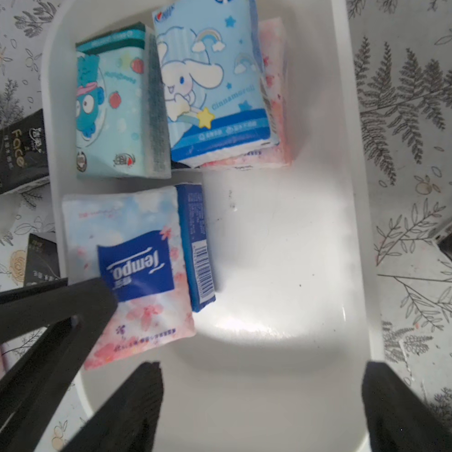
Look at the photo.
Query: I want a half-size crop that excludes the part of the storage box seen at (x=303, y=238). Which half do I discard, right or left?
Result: right
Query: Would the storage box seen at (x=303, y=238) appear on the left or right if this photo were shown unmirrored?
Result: right
